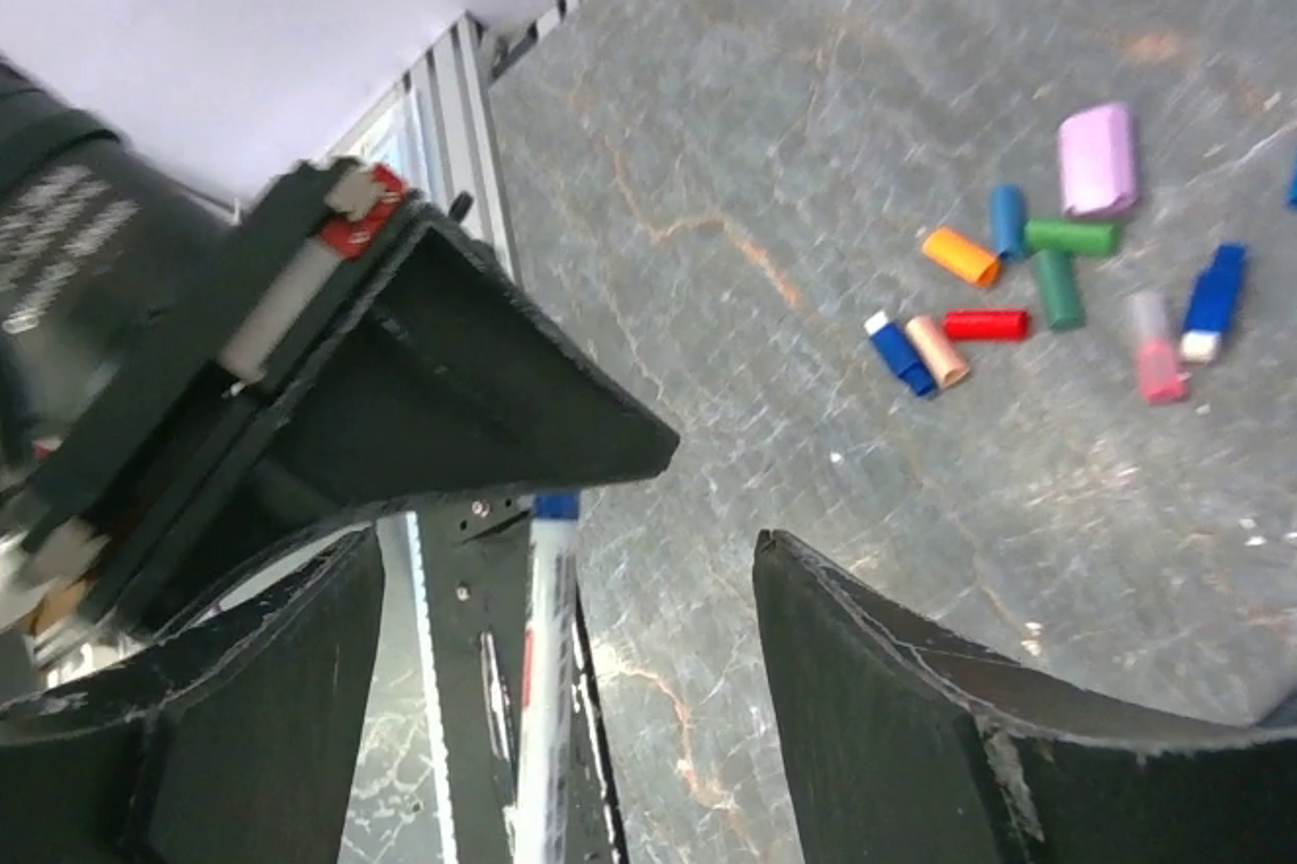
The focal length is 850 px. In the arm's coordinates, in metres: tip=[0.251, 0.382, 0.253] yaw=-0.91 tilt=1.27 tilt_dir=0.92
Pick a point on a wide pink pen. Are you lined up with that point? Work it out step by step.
Wide pink pen: at (1160, 384)
Going straight down, the gripper lands at: (968, 631)
Offset right in the picture: about 0.078 m
Offset up in the picture: about 0.080 m
Picture right, in the arm's axes = (cos(yaw), sin(yaw)) = (cos(-0.91), sin(-0.91)) = (0.614, -0.790)
Picture up, in the arm's axes = (-sin(yaw), cos(yaw)) = (0.790, 0.614)
Move = offset right * picture right + offset up * picture up = 0.078 * (0.614, -0.790) + 0.080 * (0.790, 0.614) = (0.111, -0.013) m
Goal = tip + move = (0.251, 0.382) + (0.111, -0.013) = (0.362, 0.369) m
Length of the move = sqrt(0.111^2 + (-0.013)^2) = 0.112 m
Lined up (within 0.02 m)? 0.112 >= 0.02, so no
